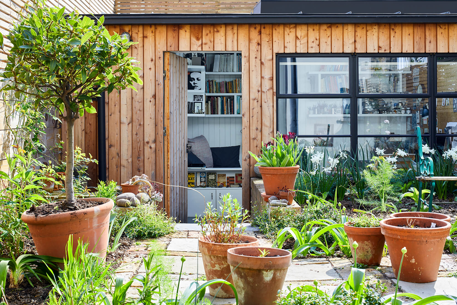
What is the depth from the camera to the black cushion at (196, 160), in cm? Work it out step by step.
Edges: (187, 165), (205, 165)
Real span across the line of sight ≈ 31.2 cm
Span in the image = 205 − 187 = 18 px
Focal length ≈ 360 px
Distance from the camera = focal length × real span / span in the image = 360 × 31.2 / 18 = 624.0 cm
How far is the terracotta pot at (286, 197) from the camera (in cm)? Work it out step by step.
Edges: (279, 192), (295, 192)
Real span across the line of sight ≈ 14.7 cm
Span in the image = 295 − 279 = 16 px
Distance from the camera = focal length × real span / span in the image = 360 × 14.7 / 16 = 330.8 cm
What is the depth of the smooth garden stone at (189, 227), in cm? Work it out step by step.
Edges: (174, 227), (201, 227)
Real span across the line of sight ≈ 25.4 cm
Span in the image = 201 − 174 = 27 px
Distance from the camera = focal length × real span / span in the image = 360 × 25.4 / 27 = 338.7 cm
